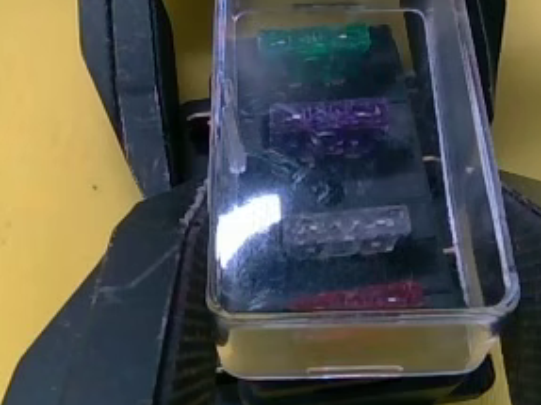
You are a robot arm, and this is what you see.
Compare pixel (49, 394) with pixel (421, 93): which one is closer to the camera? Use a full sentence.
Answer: In the comparison between pixel (49, 394) and pixel (421, 93), the closer to the camera is pixel (49, 394).
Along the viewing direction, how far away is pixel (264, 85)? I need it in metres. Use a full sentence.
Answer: The scene depth at pixel (264, 85) is 0.104m.
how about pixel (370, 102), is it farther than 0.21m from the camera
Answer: no
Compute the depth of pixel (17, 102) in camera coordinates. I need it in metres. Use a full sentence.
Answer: The estimated depth of pixel (17, 102) from the camera is 0.149m.
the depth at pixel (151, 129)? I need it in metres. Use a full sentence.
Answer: The image puts pixel (151, 129) at a depth of 0.131m.
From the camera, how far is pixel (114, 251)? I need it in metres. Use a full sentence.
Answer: From the lens, pixel (114, 251) is about 0.079m away.
